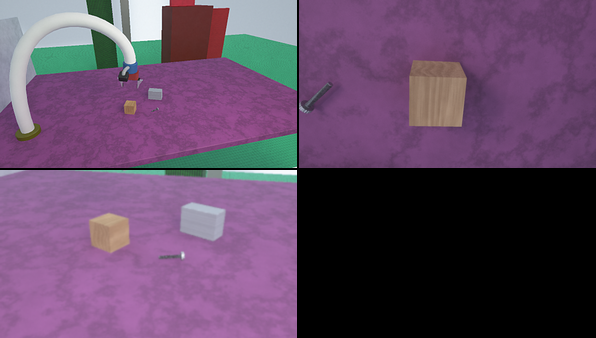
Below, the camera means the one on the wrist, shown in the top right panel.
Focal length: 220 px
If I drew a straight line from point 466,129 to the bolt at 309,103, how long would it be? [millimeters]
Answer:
It comes to 171 mm.
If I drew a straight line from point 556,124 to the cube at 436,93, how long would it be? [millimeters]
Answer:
It comes to 170 mm.
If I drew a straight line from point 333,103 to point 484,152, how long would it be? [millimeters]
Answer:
It comes to 186 mm.
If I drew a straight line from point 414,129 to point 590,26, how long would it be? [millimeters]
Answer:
It comes to 220 mm.
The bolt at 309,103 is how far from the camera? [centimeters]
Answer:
Its depth is about 22.0 cm.
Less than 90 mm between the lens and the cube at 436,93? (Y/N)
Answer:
N
